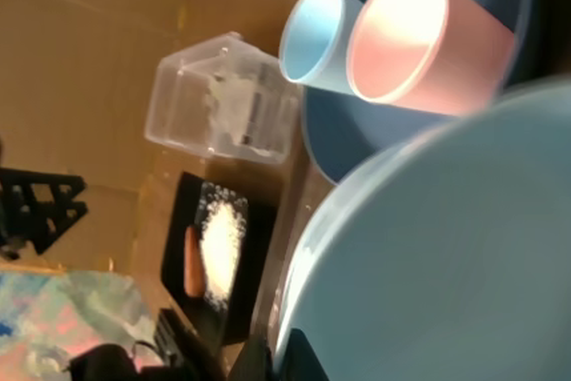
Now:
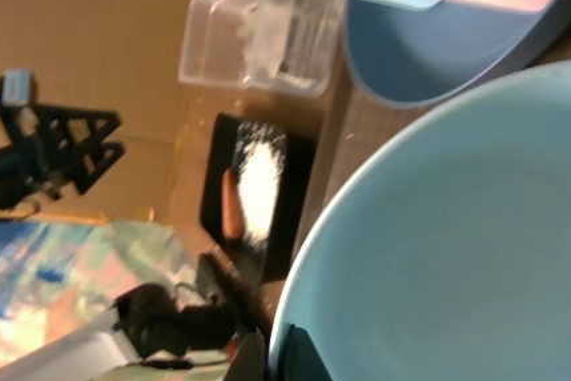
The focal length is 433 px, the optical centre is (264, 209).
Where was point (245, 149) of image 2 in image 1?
[208, 207]
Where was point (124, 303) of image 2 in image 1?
[79, 366]
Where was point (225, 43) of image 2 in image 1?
[191, 106]
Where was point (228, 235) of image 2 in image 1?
[189, 292]
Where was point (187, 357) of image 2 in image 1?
out of view
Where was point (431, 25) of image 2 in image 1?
[380, 114]
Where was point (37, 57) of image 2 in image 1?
[2, 107]
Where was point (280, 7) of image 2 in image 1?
[244, 81]
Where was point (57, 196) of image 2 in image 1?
[15, 256]
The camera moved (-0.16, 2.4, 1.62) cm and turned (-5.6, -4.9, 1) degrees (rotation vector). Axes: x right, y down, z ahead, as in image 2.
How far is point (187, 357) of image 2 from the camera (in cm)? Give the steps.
Match in image 1: out of view, so can't triangulate
Depth ≈ 55.8 cm
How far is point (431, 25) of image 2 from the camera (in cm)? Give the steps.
Match in image 1: (380, 114)
Lens distortion: small
With the camera's turn undone = (380, 114) rotated by (5.6, 4.9, -1) degrees = (422, 63)
Shift in y = 63 - 25 = 38 px
Pixels from centre = 63 - 209 = -146 px
Depth = (focal length · move down - pixels from centre · move ahead) / shift = (433 · 2.4 - (-146) · 1.62) / 38 = (1039.2 - (-236.52)) / 38 = 1275.72 / 38 = 33.6 cm
